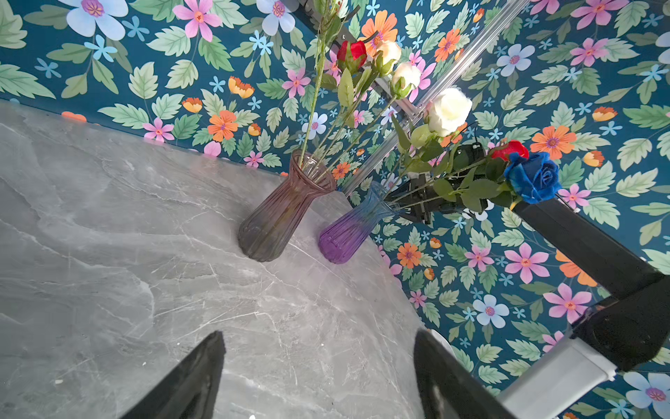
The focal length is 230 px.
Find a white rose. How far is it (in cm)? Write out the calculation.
Location: (408, 72)
Opposite edges: (394, 72), (420, 76)
Apparent size = sqrt((420 - 394)^2 + (76 - 72)^2) = 26 px
Physical size ≈ 5.1 cm
Depth = focal length * physical size / apparent size = 230 * 5.1 / 26 = 45.1 cm
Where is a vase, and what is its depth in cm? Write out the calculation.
Location: (266, 230)
Opposite edges: (245, 254), (319, 164)
Apparent size = sqrt((319 - 245)^2 + (254 - 164)^2) = 117 px
Physical size ≈ 22.6 cm
Depth = focal length * physical size / apparent size = 230 * 22.6 / 117 = 44.4 cm
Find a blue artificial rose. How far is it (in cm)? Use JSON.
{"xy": [531, 173], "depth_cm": 32.6}
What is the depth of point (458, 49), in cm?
78.6
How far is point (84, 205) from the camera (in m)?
0.344
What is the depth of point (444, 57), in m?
0.779
